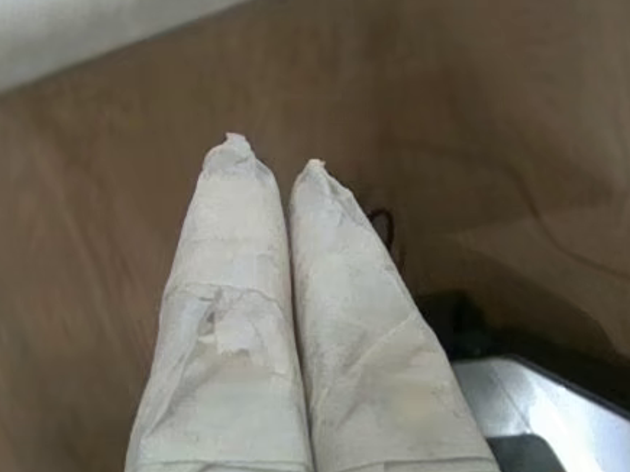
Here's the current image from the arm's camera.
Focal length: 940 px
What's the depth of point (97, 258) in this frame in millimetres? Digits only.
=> 1115
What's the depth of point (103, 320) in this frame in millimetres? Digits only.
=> 1132
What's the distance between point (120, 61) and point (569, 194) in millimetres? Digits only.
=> 491
